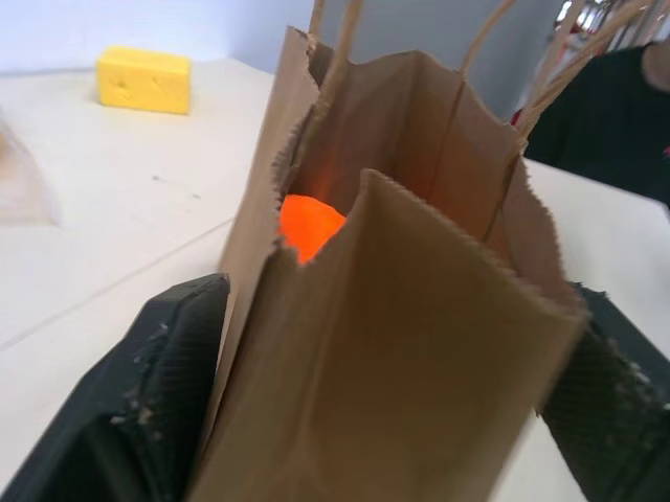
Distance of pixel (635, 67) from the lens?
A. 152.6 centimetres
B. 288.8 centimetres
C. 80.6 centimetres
C

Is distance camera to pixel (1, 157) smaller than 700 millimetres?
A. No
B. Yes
B

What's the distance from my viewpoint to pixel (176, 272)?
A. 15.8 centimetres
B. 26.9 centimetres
B

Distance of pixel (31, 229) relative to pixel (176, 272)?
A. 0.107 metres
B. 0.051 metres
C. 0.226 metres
A

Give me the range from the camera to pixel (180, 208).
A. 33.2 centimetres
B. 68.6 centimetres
A

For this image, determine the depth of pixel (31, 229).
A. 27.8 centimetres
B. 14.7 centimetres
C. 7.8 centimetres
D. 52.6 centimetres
A

